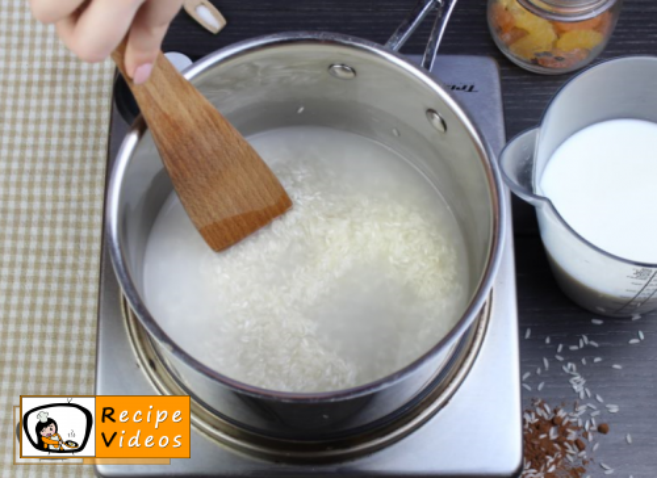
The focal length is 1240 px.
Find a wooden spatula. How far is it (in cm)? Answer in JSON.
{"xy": [206, 158], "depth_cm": 66.4}
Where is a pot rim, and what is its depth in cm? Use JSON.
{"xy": [326, 394], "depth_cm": 56.9}
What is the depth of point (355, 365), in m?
0.672
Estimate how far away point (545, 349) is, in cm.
71.6
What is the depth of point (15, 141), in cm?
78.0
